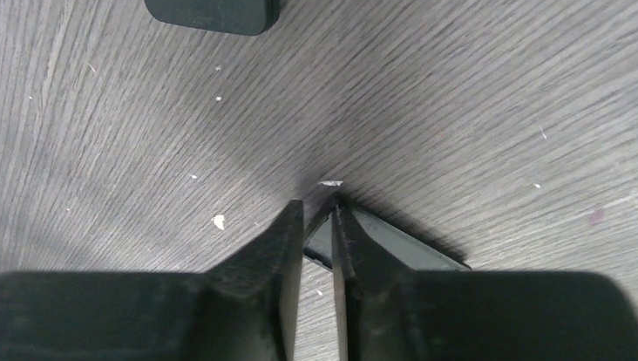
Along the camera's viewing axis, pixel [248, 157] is 147 millimeters out.
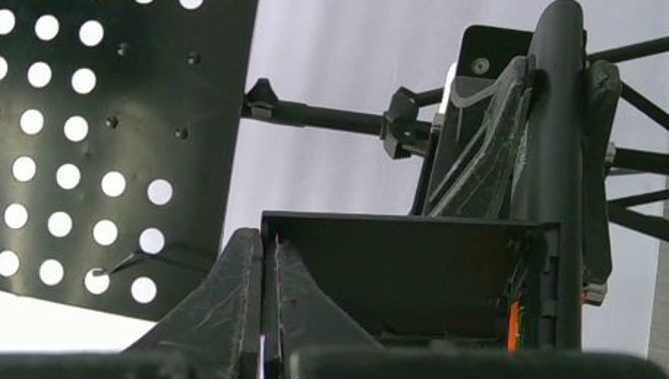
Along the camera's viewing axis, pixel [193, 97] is 531 millimeters out.
